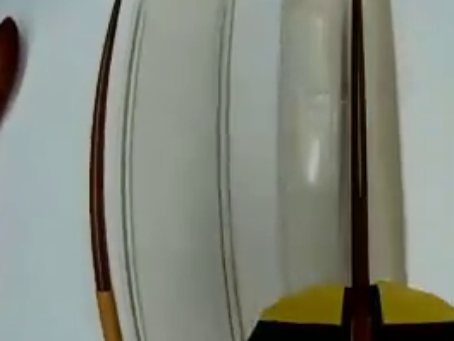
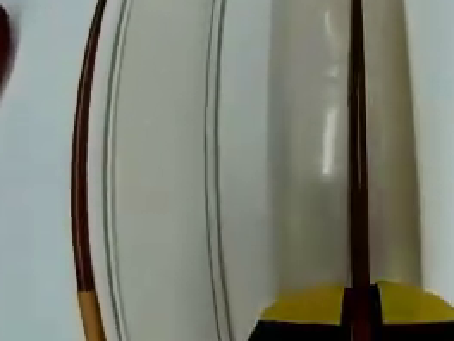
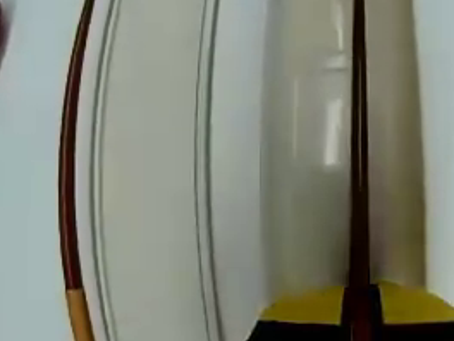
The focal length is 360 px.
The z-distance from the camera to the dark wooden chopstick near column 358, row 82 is 12 cm.
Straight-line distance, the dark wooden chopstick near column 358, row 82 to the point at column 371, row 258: 7 cm.
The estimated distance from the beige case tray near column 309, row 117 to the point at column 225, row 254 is 6 cm.
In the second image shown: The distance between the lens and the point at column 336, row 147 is 14 cm.
